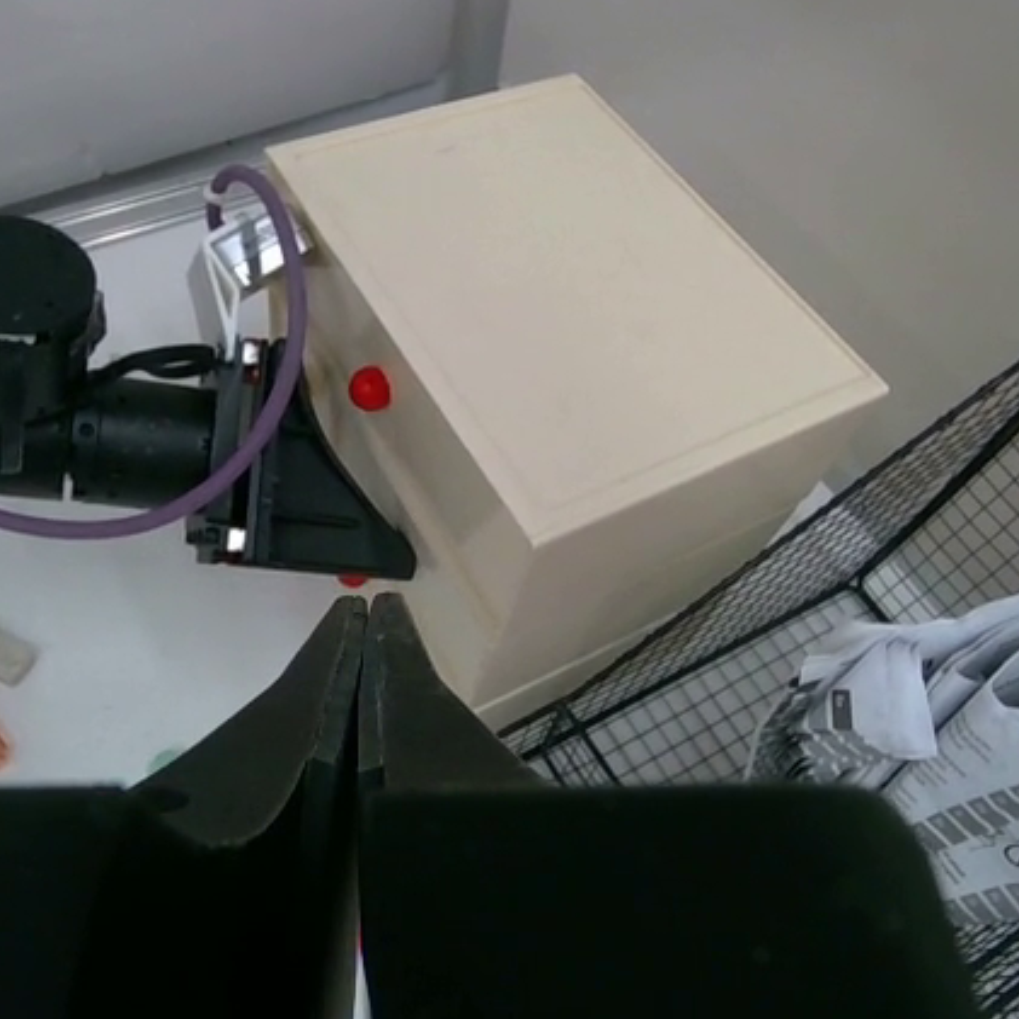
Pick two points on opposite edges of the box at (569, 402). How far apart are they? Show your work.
True size ≈ 26.5 cm
Endpoints: (365, 126), (705, 586)
Size in the image = √((705 − 365)² + (586 − 126)²) = 572 px
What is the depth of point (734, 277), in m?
0.40
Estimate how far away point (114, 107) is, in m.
0.79
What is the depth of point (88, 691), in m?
0.53
